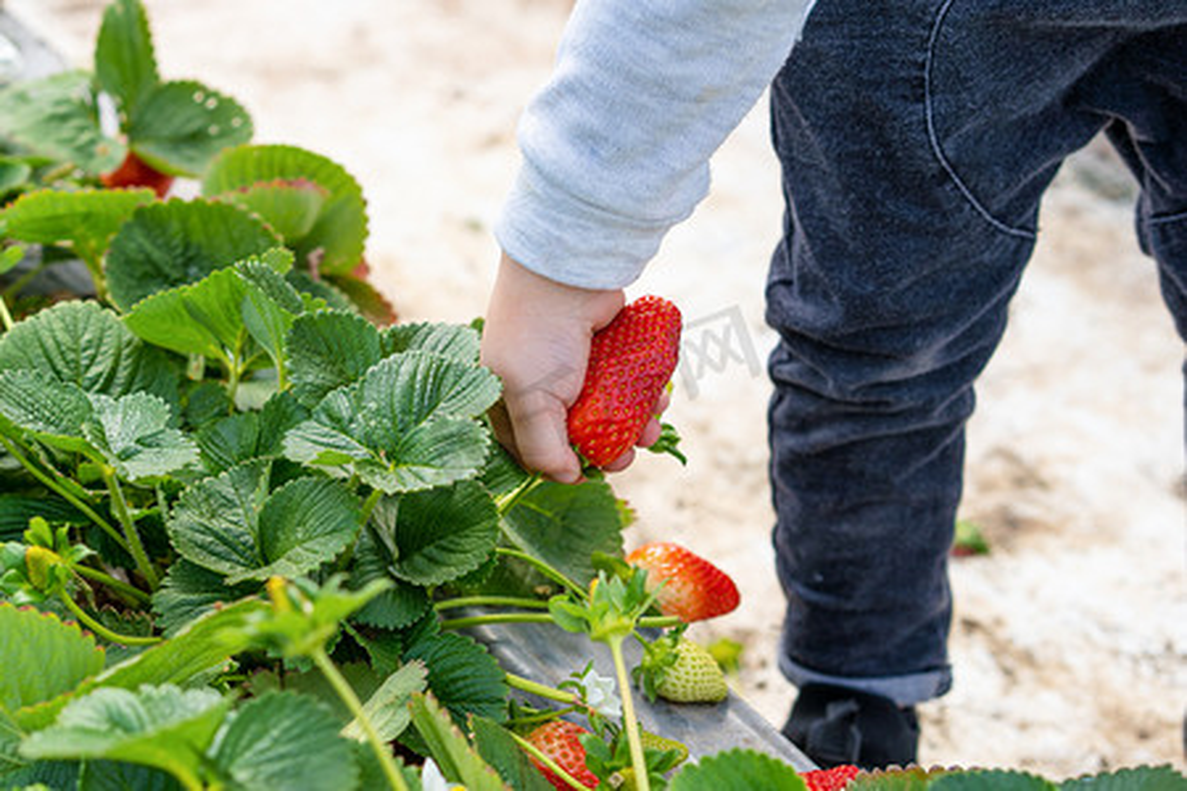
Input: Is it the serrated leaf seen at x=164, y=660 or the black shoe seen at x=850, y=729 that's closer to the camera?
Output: The serrated leaf.
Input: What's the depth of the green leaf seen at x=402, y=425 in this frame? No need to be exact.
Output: ~55 centimeters.
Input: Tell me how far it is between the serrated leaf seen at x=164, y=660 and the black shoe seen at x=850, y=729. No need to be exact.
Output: ~43 centimeters.
